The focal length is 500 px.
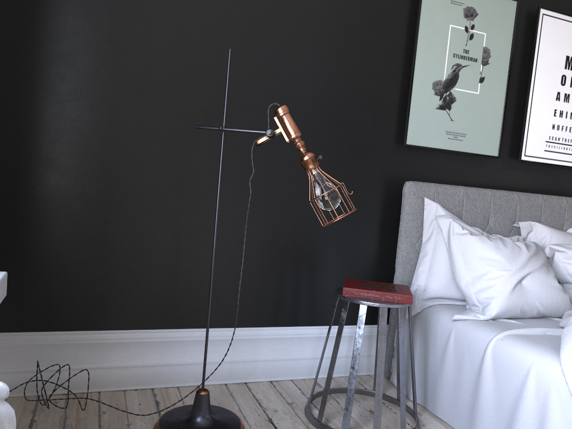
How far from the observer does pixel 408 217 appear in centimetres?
313

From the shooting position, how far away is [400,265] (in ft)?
10.4

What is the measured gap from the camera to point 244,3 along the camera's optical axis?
277cm

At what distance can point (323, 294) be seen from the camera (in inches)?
124

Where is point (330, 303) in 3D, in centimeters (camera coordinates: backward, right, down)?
(-317, 28, 50)

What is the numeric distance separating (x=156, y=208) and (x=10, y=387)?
1.17 m

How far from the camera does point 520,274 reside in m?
2.71

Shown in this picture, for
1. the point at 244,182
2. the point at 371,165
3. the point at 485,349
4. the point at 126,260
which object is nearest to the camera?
the point at 485,349

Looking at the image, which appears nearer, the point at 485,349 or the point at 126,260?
the point at 485,349

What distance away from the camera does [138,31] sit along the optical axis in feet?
8.51

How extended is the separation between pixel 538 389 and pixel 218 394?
162 centimetres

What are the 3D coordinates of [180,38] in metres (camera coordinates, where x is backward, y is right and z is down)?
(-2.67, -0.57, -1.00)

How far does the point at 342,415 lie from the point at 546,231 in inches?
74.0

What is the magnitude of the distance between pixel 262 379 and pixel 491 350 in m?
1.33

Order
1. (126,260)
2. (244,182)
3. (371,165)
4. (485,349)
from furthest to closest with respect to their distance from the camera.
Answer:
(371,165) > (244,182) > (126,260) > (485,349)

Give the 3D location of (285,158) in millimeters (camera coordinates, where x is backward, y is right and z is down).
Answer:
(-2956, -2, -391)

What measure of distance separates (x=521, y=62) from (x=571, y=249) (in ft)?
4.49

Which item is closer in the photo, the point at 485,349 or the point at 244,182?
the point at 485,349

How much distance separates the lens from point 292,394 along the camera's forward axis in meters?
2.88

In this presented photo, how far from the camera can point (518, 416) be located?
7.23 ft

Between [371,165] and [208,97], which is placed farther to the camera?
[371,165]

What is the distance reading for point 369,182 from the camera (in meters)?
3.18

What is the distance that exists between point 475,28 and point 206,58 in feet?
5.95
